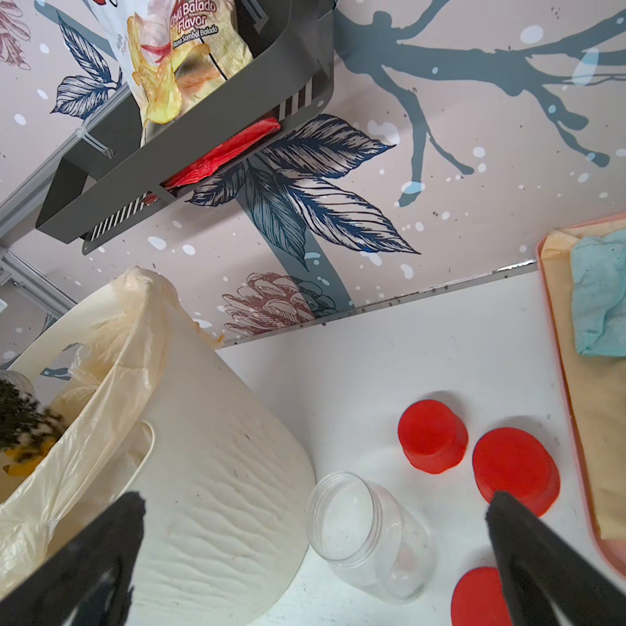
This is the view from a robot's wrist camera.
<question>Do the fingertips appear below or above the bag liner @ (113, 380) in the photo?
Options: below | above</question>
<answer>below</answer>
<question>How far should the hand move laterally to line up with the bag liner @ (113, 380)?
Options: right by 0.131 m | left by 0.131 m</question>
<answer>left by 0.131 m</answer>
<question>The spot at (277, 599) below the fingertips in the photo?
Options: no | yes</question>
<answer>yes</answer>
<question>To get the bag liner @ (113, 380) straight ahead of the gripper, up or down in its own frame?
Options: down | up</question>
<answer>down</answer>
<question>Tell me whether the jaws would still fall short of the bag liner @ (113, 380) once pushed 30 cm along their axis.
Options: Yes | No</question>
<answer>No</answer>
